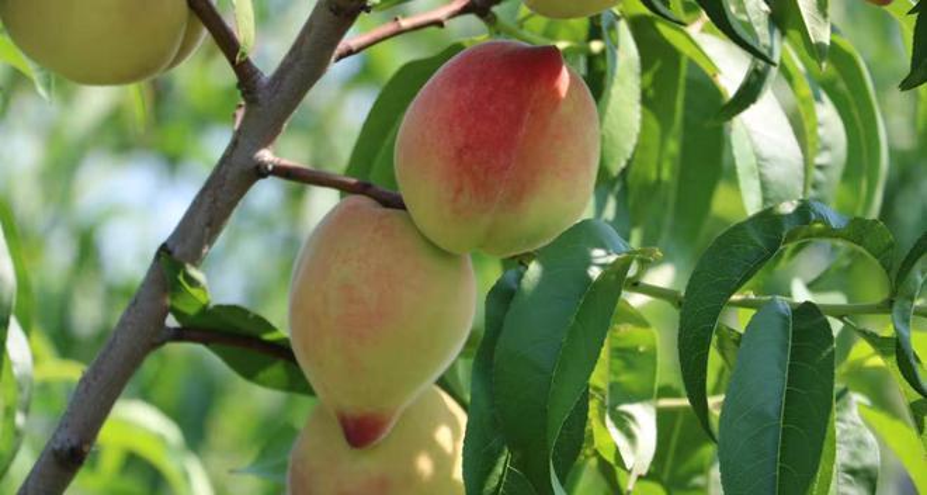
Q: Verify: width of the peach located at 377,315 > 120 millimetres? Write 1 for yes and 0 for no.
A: 0
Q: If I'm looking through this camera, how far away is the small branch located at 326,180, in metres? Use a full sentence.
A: The depth of the small branch located at 326,180 is 0.872 metres.
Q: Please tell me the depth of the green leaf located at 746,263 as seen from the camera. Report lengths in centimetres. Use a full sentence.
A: The camera is separated from the green leaf located at 746,263 by 80.8 centimetres.
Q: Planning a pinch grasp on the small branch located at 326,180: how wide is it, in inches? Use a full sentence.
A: For the small branch located at 326,180, the width is 0.2 inches.
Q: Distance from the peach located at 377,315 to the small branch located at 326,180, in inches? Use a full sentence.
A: The actual distance between the small branch located at 326,180 and the peach located at 377,315 is close to 2.1 inches.
